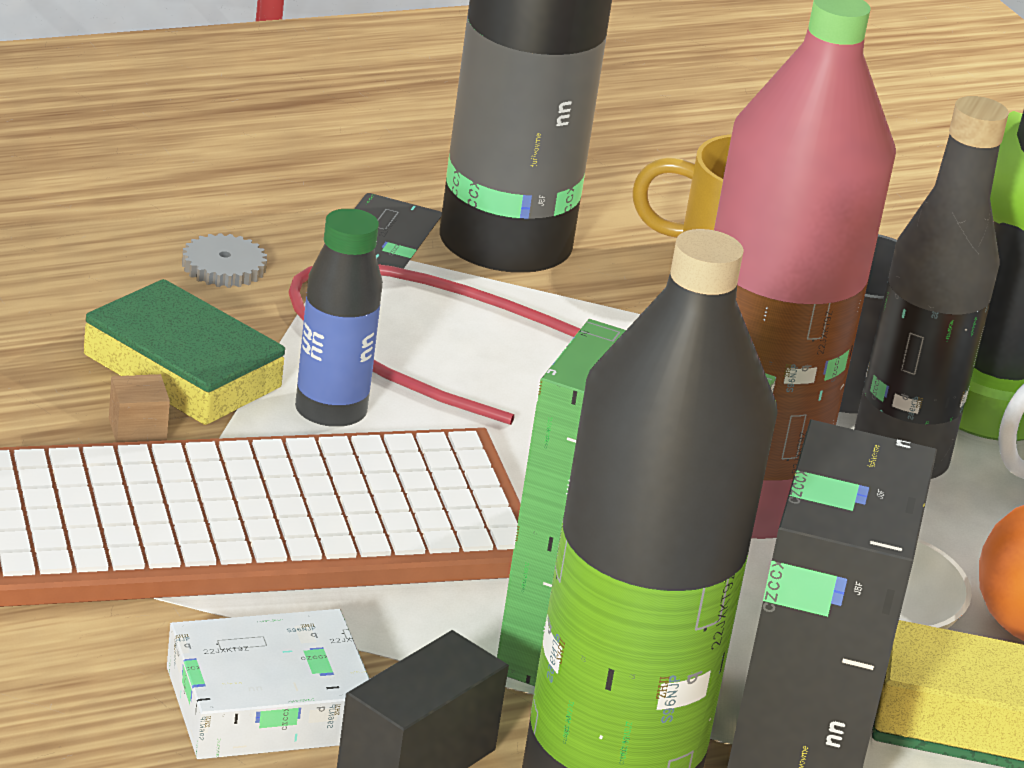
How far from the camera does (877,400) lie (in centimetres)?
171.1

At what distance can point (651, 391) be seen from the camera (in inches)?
50.94

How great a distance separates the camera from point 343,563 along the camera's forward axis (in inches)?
61.40

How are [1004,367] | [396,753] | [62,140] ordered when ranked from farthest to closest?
1. [62,140]
2. [1004,367]
3. [396,753]

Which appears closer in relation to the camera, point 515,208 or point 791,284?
point 791,284

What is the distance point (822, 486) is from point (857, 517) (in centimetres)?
2.8

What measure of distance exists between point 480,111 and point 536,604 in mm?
443

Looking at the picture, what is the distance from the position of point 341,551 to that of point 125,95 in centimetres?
56.4

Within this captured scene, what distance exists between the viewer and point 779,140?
5.037ft

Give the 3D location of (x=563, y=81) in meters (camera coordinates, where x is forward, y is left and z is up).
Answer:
(1.808, -0.032, 0.187)

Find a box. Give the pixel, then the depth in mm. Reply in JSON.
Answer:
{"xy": [263, 681], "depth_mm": 1442}

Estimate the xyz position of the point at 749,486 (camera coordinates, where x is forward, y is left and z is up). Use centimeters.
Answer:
(132.2, -10.7, -4.6)

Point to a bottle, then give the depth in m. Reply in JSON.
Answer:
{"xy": [340, 322], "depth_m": 1.659}

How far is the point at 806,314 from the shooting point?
5.170 ft

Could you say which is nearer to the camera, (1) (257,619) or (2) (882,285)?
(1) (257,619)

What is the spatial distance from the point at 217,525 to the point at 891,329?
40.9 cm

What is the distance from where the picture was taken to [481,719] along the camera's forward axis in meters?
1.44

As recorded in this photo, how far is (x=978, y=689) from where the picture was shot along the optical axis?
149.4 cm

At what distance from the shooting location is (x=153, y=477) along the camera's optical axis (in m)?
1.60
